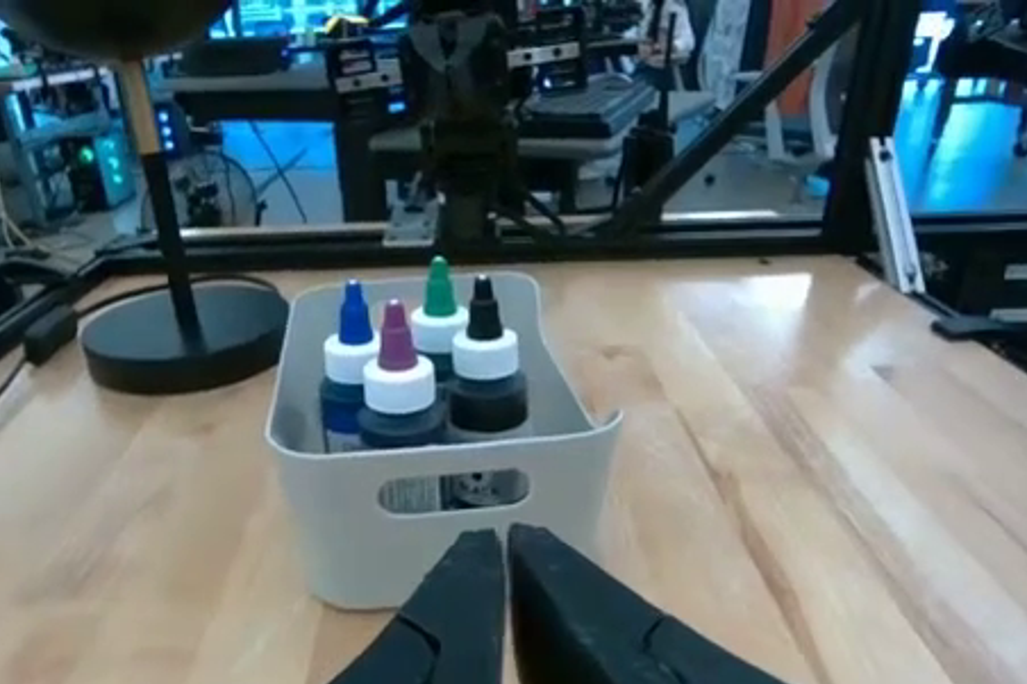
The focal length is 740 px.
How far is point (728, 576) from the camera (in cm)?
31.8
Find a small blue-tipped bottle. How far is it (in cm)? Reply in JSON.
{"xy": [348, 351], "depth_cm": 30.2}
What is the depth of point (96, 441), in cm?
44.8
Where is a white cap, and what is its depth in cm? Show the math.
Pixel: (485, 360)
Edges: (452, 357), (516, 354)
Size in pixels = √((516 − 452)² + (357 − 354)²) = 64 px
Actual size ≈ 2.6 cm
Depth = focal length × actual size ÷ size in pixels = 740 × 2.6 ÷ 64 = 30.1 cm
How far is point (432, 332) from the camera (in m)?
0.327
